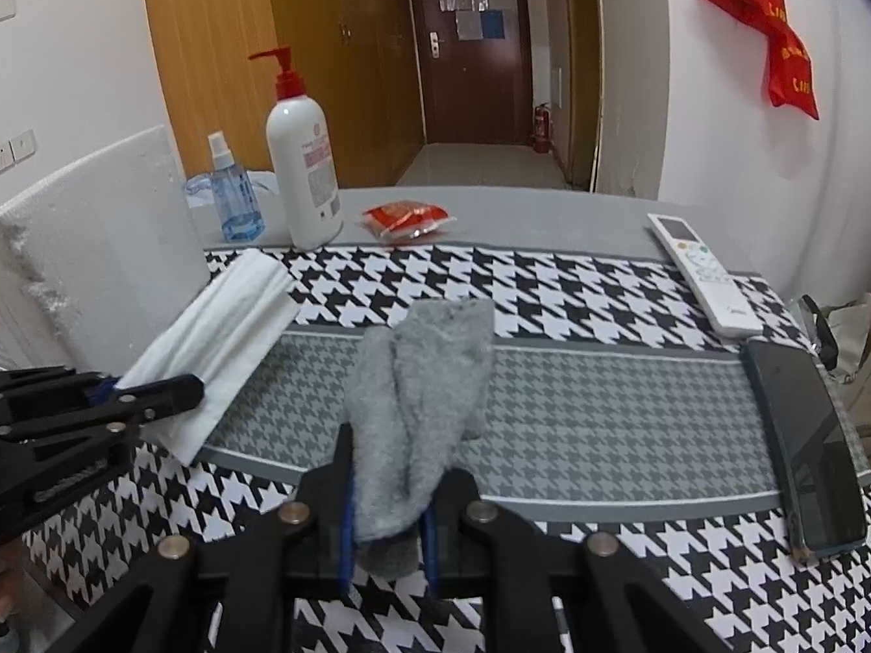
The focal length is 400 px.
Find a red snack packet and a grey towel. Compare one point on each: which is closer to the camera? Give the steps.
Red snack packet: pixel (394, 221), depth ≈ 36.1 cm
Grey towel: pixel (416, 391), depth ≈ 11.0 cm
Compare the depths: 11.0 < 36.1
Answer: grey towel
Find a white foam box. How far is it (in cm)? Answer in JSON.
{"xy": [95, 259], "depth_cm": 22.2}
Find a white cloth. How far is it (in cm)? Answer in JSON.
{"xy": [228, 329], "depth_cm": 20.6}
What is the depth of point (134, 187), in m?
0.247
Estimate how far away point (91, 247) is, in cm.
21.7
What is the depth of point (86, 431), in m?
0.116
